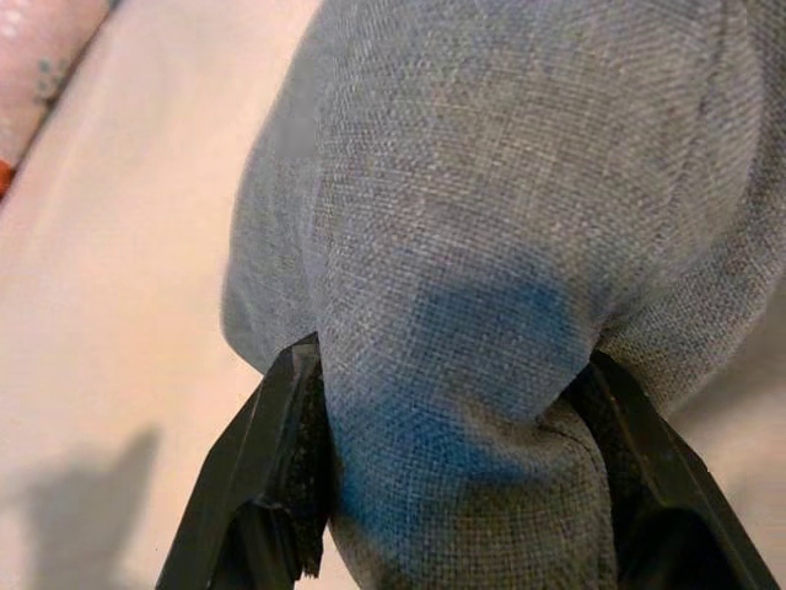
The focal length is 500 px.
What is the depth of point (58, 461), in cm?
33.0
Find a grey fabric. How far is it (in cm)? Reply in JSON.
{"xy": [490, 247], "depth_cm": 6.2}
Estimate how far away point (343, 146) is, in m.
0.075
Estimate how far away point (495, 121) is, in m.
0.064
